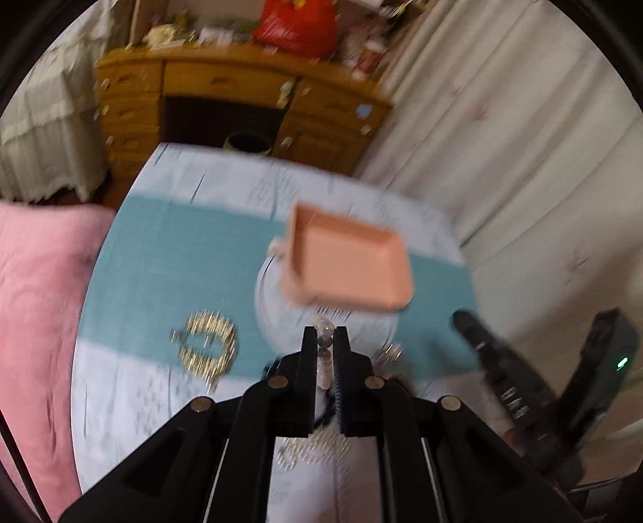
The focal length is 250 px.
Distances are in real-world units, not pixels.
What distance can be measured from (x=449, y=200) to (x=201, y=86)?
2.889 ft

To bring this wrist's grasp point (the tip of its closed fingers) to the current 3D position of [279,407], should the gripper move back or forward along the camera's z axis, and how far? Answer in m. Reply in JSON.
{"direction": "back", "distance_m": 0.062}

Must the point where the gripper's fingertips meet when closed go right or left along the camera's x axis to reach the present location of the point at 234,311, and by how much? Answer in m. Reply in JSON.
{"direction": "left", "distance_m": 0.100}

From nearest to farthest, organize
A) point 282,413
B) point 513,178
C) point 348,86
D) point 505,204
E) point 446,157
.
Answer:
point 282,413, point 513,178, point 505,204, point 446,157, point 348,86

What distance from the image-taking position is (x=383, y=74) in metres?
0.79

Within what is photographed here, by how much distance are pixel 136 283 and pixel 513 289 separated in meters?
0.60

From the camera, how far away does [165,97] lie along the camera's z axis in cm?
60.9

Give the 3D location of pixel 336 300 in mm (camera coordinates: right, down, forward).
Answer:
(19, 32, 286)

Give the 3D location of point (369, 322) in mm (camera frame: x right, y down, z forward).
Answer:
(67, 69, 333)

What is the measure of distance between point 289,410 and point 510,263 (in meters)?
0.49

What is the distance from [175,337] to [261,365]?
10.3cm

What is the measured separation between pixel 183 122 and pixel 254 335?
91.4cm

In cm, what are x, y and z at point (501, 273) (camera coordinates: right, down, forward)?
(36.0, 0.1, 39.6)

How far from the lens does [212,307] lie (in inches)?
10.50

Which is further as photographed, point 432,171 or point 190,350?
point 432,171

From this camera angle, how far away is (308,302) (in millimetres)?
293

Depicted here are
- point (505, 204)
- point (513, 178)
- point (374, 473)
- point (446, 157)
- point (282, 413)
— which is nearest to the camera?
point (282, 413)

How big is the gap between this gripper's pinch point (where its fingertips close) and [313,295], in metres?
0.14

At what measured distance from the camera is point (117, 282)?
0.753 ft

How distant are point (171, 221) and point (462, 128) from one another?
0.65m

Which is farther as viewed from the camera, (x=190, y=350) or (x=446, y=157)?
(x=446, y=157)

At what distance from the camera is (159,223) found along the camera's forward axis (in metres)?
0.29

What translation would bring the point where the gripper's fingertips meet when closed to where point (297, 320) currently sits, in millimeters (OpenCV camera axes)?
(-27, 23, 169)

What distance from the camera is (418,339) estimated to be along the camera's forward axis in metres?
0.35

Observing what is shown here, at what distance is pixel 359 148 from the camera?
889mm

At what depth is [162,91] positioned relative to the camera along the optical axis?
580 millimetres

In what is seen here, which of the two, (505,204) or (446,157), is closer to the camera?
(505,204)
